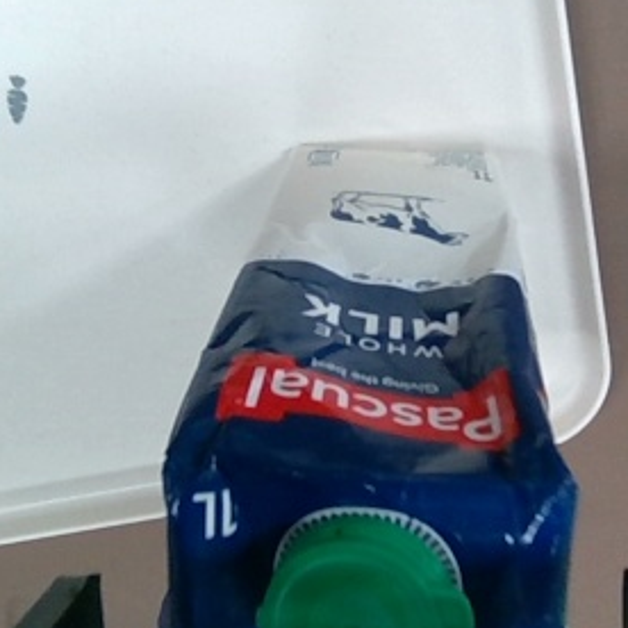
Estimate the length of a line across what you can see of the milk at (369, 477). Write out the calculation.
Physical size ~ 6.9 cm
Edges: (164, 477), (569, 477)
Apparent size = 569 - 164 = 405 px
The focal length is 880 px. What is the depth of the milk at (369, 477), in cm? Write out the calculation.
Depth = focal length * physical size / apparent size = 880 * 6.9 / 405 = 15.0 cm
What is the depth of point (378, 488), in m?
0.14
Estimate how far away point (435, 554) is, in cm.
14.1
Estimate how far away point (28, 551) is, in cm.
37.3
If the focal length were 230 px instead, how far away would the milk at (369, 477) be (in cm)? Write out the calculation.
Depth = focal length * physical size / apparent size = 230 * 6.9 / 405 = 3.9 cm
